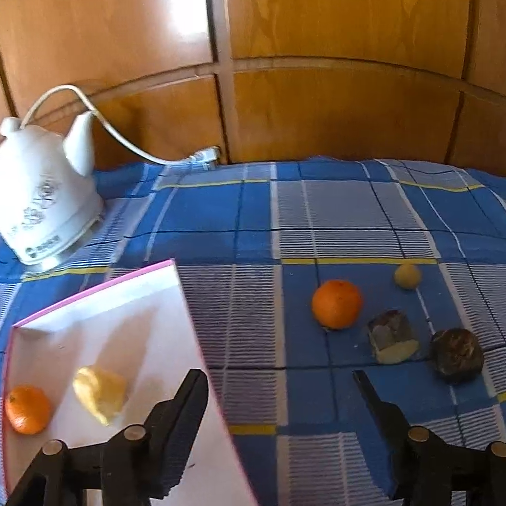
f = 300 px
the orange at (336,304) est. width - 4.1 cm
the orange at (336,304) to the tray at (163,299) straight line - 14.7 cm
lens-to-orange at (336,304) distance - 21.5 cm
